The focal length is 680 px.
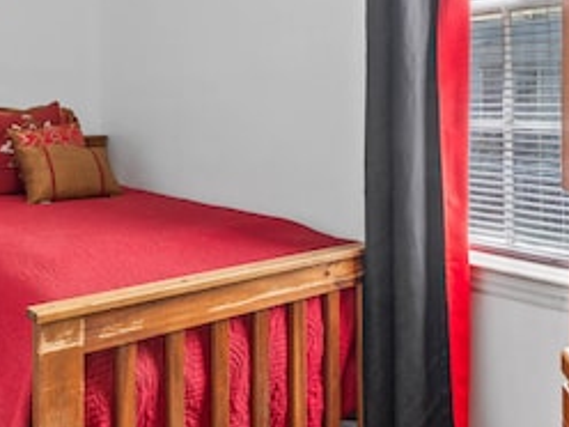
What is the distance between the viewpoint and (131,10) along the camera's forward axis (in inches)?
117

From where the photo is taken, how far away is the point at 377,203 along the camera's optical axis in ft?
5.77

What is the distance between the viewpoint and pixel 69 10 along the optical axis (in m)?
3.14

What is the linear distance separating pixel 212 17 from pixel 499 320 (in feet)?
4.86

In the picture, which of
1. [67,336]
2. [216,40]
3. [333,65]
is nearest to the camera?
[67,336]

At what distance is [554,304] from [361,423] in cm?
58

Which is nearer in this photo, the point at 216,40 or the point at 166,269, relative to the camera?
the point at 166,269

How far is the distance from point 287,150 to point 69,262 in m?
0.90

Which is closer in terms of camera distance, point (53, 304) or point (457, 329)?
point (53, 304)

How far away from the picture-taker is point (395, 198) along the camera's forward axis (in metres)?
1.73

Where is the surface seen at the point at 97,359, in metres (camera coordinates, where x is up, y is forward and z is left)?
(-0.28, 1.36, 0.37)

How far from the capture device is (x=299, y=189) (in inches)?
88.1

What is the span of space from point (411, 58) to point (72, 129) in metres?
1.66

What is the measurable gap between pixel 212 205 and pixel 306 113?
0.60m

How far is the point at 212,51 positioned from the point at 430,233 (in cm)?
122

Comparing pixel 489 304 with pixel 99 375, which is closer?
pixel 99 375

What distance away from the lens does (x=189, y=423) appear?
153cm

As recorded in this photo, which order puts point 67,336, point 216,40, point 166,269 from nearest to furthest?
point 67,336
point 166,269
point 216,40

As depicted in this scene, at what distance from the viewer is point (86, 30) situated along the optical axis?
126 inches

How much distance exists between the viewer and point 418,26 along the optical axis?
165 centimetres

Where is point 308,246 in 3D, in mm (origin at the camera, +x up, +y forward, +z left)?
(-82, 1900, -61)

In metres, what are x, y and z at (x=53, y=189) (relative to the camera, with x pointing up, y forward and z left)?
(0.10, 2.53, 0.88)

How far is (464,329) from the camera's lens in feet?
5.81
